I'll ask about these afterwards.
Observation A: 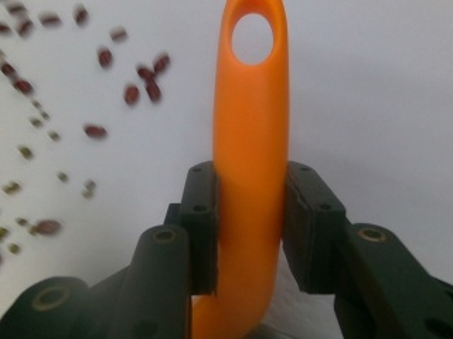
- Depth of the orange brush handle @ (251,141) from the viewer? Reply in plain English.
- I'd estimate 0.077m.
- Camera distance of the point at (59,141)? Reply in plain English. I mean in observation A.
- It's about 0.180m away.
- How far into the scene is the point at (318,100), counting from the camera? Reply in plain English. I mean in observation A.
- 0.171m from the camera.
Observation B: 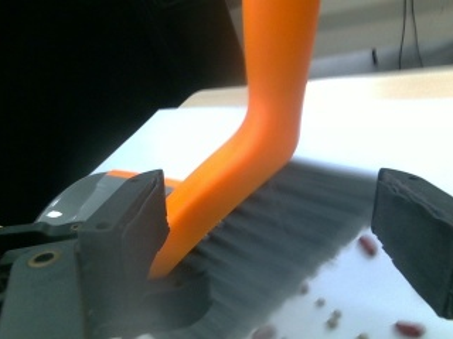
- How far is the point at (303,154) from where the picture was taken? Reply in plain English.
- About 0.323m.
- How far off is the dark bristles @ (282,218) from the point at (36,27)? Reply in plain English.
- About 1.133m.
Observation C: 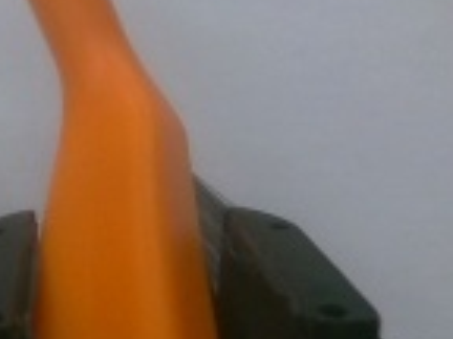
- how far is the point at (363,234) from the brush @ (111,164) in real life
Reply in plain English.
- Around 0.101m.
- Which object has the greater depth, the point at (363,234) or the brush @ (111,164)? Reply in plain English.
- That would be the point at (363,234).
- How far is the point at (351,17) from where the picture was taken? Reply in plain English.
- About 0.274m from the camera.
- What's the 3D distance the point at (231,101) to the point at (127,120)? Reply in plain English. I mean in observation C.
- The distance is about 0.107m.
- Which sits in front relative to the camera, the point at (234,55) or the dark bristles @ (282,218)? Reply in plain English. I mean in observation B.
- It's the dark bristles @ (282,218).
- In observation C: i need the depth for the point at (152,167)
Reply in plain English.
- It's 0.110m away.
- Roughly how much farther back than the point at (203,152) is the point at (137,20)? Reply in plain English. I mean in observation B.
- The gap is 0.856m.
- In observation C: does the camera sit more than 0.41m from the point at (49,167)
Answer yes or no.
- No.
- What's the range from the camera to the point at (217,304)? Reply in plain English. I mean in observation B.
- It's roughly 0.234m from the lens.
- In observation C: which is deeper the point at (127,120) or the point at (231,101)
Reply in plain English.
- The point at (231,101) is deeper.
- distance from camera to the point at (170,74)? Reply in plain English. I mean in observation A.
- I'd say 0.193m.
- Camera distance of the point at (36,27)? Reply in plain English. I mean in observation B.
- Depth: 1.029m.
